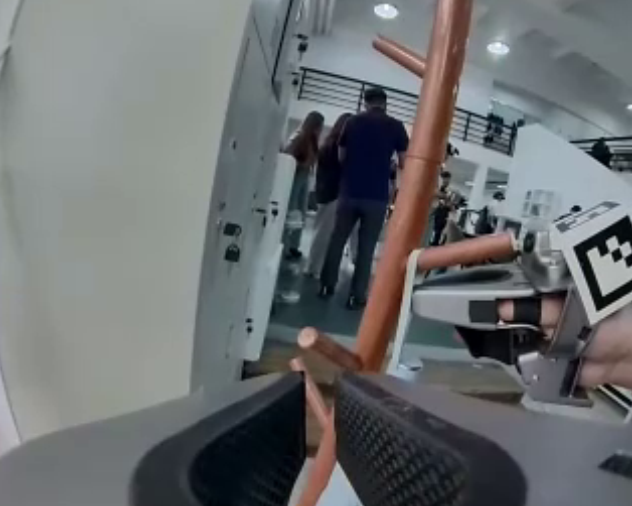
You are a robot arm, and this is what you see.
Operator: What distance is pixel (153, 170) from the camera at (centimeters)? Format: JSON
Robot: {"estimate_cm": 37.7}
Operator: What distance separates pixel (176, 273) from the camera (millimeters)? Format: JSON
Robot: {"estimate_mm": 411}
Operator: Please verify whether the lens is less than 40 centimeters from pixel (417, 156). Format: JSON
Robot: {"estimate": true}
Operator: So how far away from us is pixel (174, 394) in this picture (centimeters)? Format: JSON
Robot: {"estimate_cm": 46.1}
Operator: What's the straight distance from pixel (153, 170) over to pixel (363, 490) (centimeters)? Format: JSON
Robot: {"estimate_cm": 41.9}
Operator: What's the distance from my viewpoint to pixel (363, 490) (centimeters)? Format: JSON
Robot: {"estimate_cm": 8.9}
